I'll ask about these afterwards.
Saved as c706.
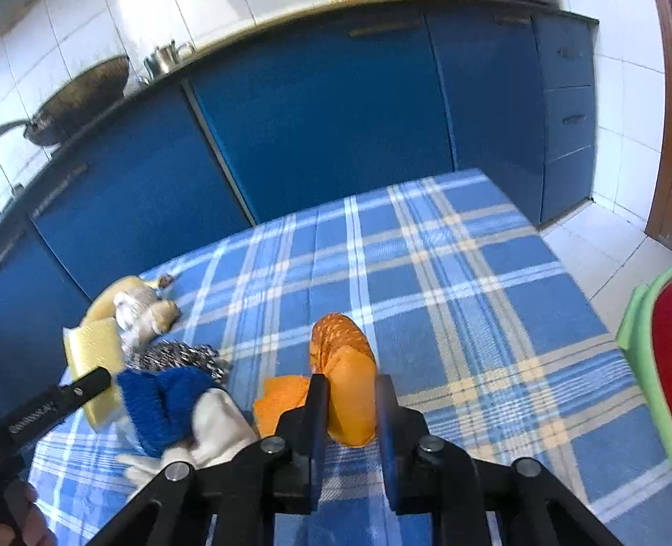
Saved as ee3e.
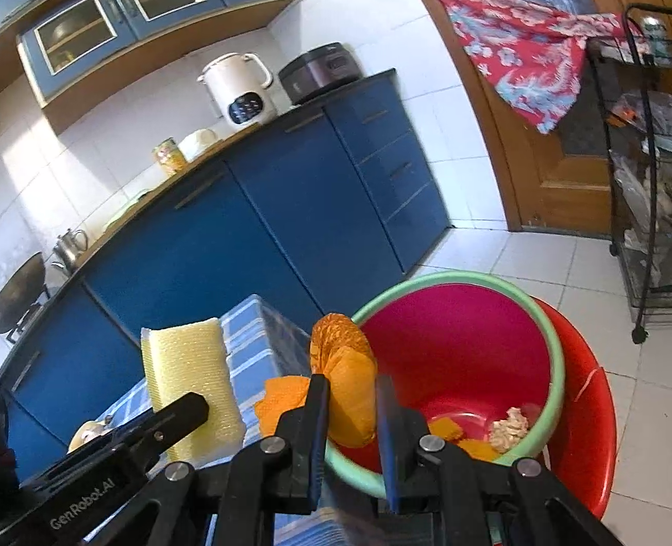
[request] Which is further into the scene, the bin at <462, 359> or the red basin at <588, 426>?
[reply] I think the bin.
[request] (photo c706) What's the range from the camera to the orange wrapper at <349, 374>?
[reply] Depth: 0.124 m.
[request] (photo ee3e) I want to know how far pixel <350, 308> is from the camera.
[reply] 1.082 m or so.
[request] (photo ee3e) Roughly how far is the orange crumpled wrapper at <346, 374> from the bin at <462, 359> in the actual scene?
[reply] approx 0.322 m
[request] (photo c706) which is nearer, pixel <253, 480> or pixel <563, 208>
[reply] Should be pixel <253, 480>.
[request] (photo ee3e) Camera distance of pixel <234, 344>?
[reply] About 0.419 m from the camera.
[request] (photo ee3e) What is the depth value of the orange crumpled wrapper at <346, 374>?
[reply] Looks like 0.119 m.
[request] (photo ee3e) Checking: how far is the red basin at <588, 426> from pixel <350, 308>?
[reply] 0.914 m
